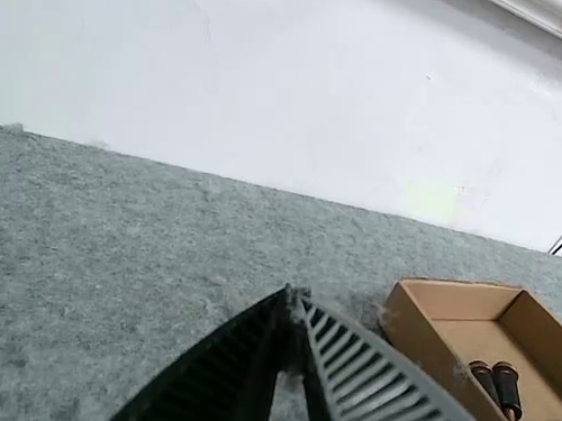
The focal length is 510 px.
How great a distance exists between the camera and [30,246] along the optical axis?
316 millimetres

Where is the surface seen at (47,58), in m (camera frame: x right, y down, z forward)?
(-0.180, -0.117, 0.411)

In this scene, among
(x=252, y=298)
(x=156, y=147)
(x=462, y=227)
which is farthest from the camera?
(x=462, y=227)

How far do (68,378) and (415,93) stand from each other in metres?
0.404

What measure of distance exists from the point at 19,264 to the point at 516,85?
491mm

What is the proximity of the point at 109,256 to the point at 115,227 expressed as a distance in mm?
35

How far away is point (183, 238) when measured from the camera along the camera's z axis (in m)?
0.382

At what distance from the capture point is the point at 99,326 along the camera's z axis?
281mm

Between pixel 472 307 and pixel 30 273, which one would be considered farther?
pixel 472 307

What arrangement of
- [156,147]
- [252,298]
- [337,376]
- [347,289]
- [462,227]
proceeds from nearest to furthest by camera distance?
[337,376]
[252,298]
[347,289]
[156,147]
[462,227]

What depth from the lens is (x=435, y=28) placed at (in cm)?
47.7

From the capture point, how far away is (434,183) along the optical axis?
22.64 inches

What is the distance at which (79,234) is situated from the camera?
343 mm

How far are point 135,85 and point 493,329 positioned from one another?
37.1cm

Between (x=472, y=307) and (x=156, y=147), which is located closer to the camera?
(x=472, y=307)

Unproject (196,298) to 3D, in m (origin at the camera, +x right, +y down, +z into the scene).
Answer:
(-0.055, 0.057, 0.329)

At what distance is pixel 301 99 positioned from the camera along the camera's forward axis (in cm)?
48.0

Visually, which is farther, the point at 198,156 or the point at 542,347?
the point at 198,156

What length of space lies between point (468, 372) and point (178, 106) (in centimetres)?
31.8

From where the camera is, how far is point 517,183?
608 mm

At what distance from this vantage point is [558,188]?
63.0 centimetres

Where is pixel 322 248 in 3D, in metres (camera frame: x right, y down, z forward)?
(0.036, 0.034, 0.446)

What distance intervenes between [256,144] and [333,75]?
0.096 metres
